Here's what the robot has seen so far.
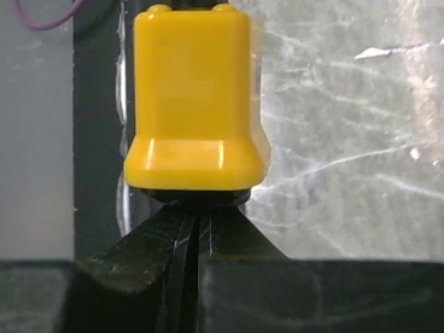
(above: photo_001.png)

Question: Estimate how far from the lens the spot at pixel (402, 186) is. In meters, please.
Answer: 0.353 m.

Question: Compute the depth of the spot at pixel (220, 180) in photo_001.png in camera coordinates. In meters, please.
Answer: 0.093 m.

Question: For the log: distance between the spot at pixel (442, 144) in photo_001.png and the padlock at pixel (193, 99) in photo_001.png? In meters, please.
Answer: 0.308 m.

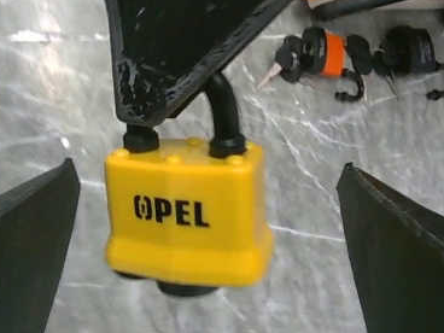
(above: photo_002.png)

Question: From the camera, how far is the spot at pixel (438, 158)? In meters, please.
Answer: 0.558 m.

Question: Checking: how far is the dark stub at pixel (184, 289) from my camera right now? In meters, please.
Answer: 0.142 m.

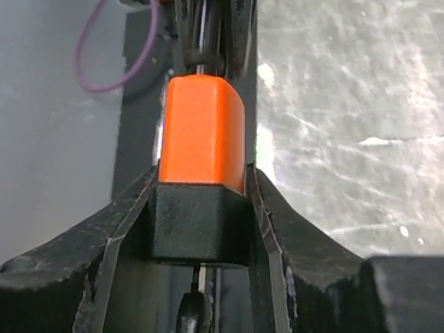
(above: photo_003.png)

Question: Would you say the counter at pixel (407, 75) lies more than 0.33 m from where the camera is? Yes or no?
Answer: Yes.

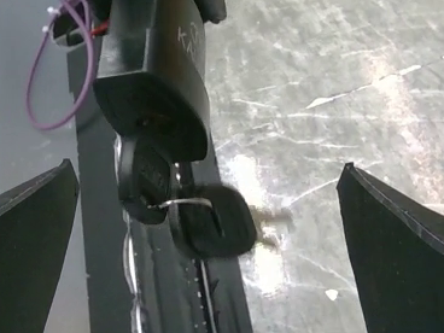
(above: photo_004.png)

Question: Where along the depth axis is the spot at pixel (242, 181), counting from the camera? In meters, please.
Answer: 0.461 m.

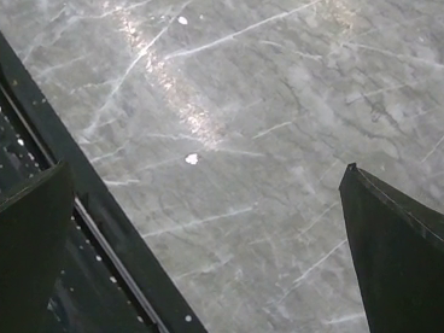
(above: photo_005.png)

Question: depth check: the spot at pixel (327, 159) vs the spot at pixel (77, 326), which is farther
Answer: The spot at pixel (77, 326).

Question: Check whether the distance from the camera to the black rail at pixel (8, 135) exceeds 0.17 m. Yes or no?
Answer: Yes.

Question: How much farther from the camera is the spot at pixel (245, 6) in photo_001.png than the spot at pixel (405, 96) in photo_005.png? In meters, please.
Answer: 0.101 m.

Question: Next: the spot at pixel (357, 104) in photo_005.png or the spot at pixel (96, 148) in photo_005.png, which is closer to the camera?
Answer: The spot at pixel (357, 104) in photo_005.png.

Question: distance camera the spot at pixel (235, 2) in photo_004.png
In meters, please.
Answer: 0.542 m.

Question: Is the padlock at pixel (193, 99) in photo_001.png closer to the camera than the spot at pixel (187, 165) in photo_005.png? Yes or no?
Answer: Yes.

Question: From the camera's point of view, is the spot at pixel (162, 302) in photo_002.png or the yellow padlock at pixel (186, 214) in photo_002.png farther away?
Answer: The spot at pixel (162, 302) in photo_002.png.

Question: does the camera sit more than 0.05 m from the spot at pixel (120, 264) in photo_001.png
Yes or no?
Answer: Yes.

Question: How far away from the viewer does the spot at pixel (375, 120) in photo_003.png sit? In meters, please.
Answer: 0.458 m.

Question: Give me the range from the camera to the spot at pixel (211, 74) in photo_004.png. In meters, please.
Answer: 0.519 m.

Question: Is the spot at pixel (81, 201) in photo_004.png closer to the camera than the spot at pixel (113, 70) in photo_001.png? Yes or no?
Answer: No.

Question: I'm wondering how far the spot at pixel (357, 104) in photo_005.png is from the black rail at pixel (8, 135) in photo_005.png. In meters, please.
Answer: 0.293 m.

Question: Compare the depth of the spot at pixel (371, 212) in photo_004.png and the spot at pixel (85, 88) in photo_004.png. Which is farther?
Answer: The spot at pixel (85, 88) in photo_004.png.

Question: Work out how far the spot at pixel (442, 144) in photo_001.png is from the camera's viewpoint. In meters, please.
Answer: 0.349 m.

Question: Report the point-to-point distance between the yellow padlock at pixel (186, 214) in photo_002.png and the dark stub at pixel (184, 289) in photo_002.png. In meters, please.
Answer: 0.025 m.

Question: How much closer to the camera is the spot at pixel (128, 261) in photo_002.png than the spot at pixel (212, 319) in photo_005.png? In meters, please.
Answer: 0.226 m.

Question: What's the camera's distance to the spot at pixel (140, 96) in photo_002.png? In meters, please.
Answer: 0.125 m.

